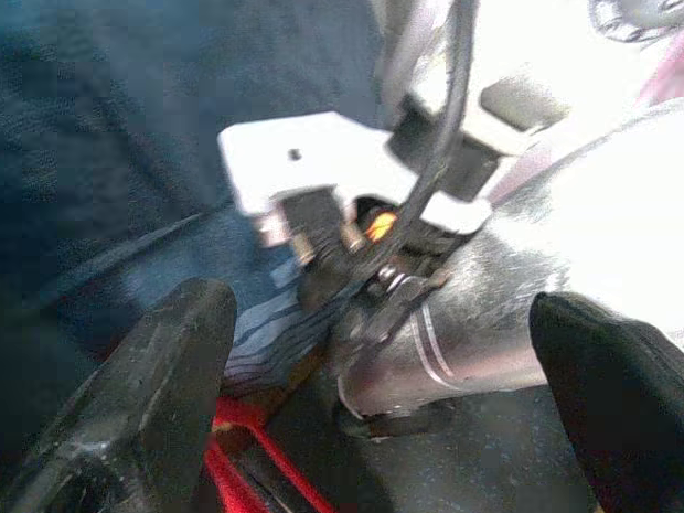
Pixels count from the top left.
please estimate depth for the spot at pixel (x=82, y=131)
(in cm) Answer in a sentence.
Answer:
Its depth is about 23.2 cm.
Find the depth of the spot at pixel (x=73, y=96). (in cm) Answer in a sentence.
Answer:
I'd say 22.0 cm.
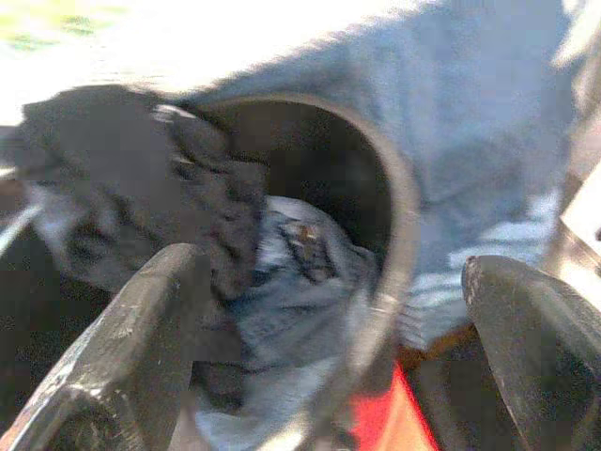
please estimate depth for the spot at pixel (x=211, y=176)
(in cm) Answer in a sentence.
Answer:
Its depth is about 31.0 cm.
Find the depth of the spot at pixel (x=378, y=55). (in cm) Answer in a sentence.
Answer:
I'd say 34.7 cm.
